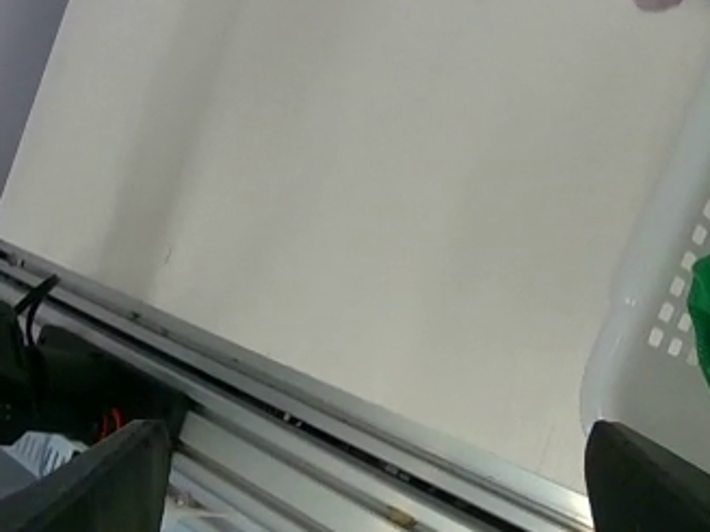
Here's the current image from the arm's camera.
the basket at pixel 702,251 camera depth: 31.5 centimetres
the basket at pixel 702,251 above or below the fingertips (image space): above
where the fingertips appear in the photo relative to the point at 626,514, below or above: above
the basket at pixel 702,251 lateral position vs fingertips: 12.0 centimetres right
